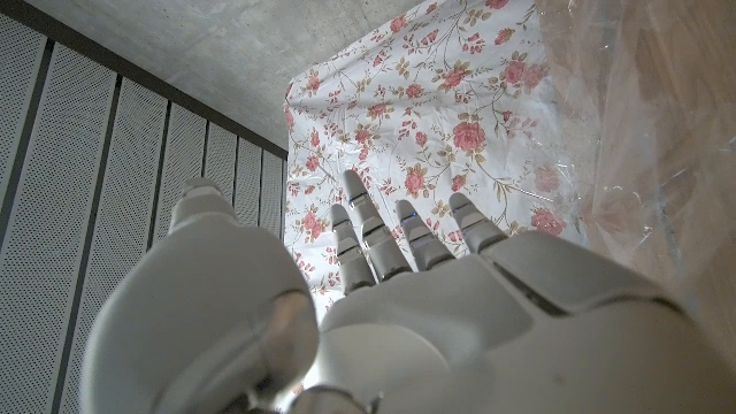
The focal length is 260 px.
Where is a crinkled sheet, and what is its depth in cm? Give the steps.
Pixel: (422, 110)
Edge pixels: (287, 185), (555, 107)
Size in the image = √((555 − 287)² + (185 − 107)²) = 279 px
True size ≈ 85.2 cm
Distance from the camera = focal length × true size ÷ size in the image = 260 × 85.2 ÷ 279 = 79.4 cm
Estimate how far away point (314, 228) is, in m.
0.883
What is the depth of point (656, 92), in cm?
27.9
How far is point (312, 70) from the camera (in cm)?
108.0
